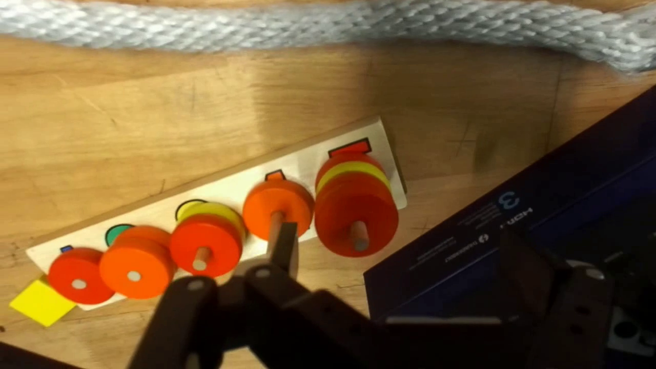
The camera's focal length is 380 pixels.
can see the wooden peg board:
YES
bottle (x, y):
not found
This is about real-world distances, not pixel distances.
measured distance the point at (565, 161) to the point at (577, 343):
15.3 cm
